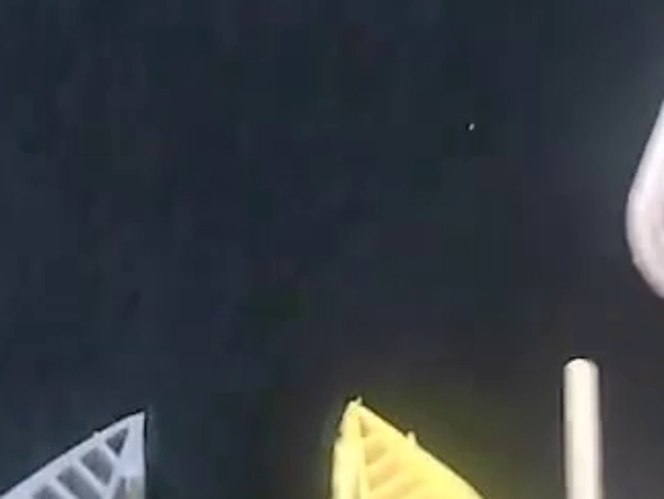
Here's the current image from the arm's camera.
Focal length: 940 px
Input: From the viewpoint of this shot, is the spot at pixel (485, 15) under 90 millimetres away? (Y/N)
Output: N.
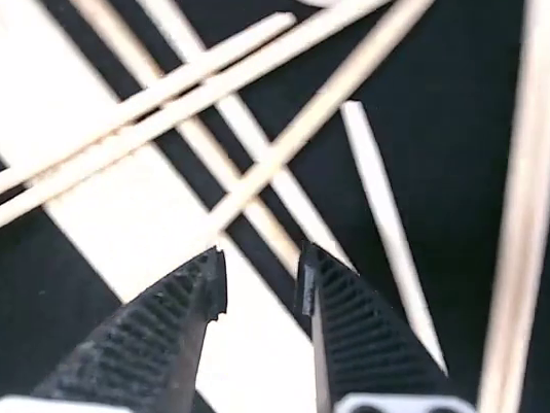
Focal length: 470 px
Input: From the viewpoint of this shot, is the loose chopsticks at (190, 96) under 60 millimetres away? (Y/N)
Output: N.
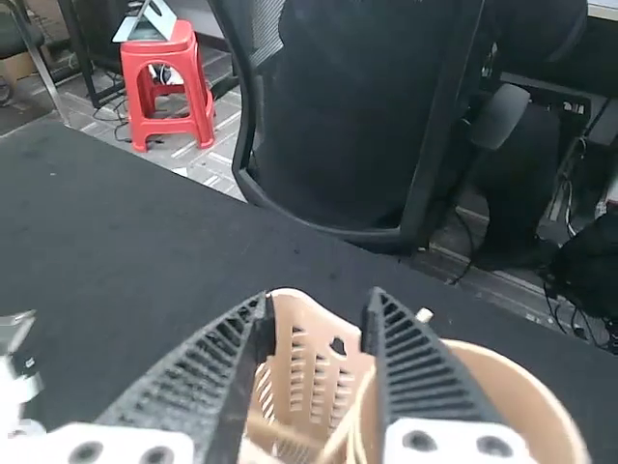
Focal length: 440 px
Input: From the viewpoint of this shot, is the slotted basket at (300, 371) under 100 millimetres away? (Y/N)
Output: N.
